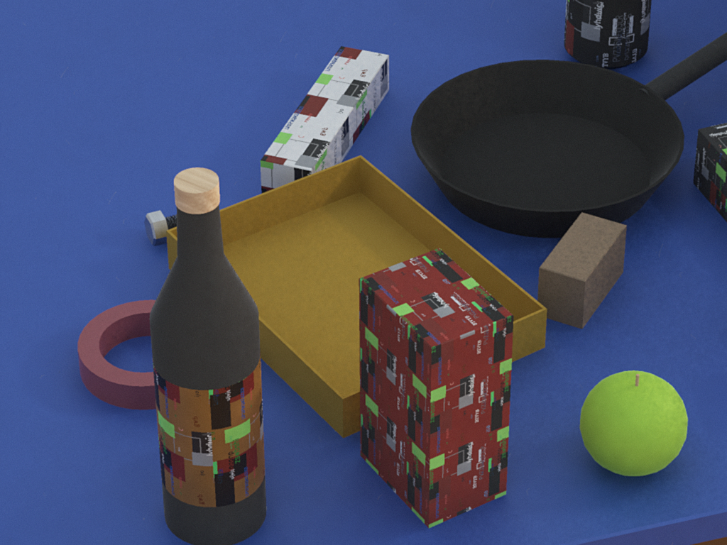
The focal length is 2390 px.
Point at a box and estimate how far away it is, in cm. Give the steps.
Position in the image: (434, 385)
Edges: (436, 249), (436, 524)
Span in pixels = 524 - 249 = 275 px
Actual span ≈ 20.4 cm
Distance = focal length · actual span / span in pixels = 2390 · 20.4 / 275 = 177.3 cm
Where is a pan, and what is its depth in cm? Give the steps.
Position in the image: (554, 140)
Edges: (424, 164), (682, 129)
Span in pixels = √((682 - 424)² + (164 - 129)²) = 260 px
Actual span ≈ 23.0 cm
Distance = focal length · actual span / span in pixels = 2390 · 23.0 / 260 = 211.4 cm
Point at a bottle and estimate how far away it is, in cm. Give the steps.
Position in the image: (207, 380)
Edges: (152, 358), (260, 354)
Span in pixels = √((260 - 152)² + (358 - 354)²) = 108 px
Actual span ≈ 7.5 cm
Distance = focal length · actual span / span in pixels = 2390 · 7.5 / 108 = 166.0 cm
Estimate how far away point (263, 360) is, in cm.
192.2
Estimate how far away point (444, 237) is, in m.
2.006
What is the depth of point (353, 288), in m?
1.992
